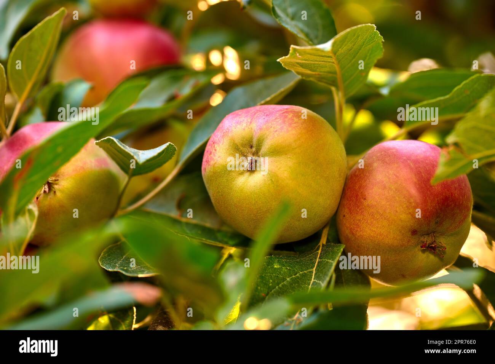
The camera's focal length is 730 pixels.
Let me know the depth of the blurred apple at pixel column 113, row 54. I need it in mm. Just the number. 479
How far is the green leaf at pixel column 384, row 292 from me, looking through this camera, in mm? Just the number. 268
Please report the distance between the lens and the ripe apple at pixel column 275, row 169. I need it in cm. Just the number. 31.7
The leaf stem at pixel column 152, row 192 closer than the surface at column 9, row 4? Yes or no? Yes.
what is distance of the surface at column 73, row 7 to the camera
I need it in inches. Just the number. 21.7
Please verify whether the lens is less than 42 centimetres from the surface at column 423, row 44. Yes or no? No.
